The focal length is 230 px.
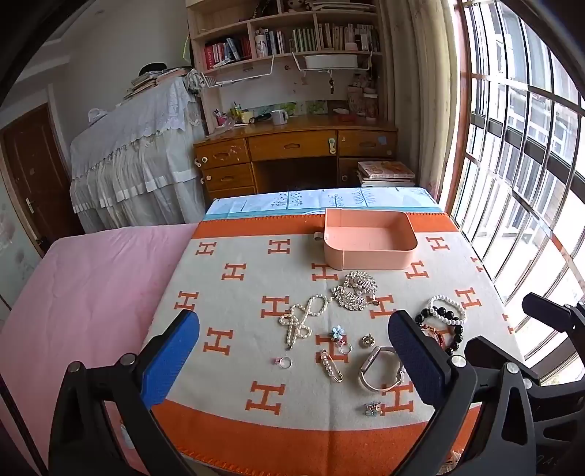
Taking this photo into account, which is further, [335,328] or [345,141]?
[345,141]

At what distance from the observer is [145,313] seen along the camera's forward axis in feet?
1.702

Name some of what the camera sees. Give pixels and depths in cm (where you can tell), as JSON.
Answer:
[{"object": "rhinestone comb", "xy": [357, 291], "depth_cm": 36.2}, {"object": "pearl necklace", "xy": [300, 322]}, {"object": "pink sheet", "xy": [80, 285]}, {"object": "empty pink box", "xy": [369, 241], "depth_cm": 44.7}, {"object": "orange-and-cream H-patterned blanket", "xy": [234, 300], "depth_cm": 37.8}, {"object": "barred window", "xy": [530, 183]}]

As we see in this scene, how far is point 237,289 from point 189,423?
9.83 inches

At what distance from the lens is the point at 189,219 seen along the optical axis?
1403 millimetres

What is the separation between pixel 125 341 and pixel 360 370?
1.897 ft

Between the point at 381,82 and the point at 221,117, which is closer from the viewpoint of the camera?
the point at 381,82

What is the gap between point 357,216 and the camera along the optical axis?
0.468 metres

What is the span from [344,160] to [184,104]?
1.075 m

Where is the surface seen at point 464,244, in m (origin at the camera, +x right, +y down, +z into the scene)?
(0.395, -0.010, 0.400)

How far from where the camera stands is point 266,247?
0.474 meters

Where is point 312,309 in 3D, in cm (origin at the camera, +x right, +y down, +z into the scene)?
(3.4, 9.7, 34.6)

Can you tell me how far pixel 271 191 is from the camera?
155.5 cm

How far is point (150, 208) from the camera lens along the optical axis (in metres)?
1.374

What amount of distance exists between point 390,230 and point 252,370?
391 mm

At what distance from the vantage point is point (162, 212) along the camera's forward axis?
1.382 meters

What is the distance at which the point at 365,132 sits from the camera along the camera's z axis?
1.041 meters
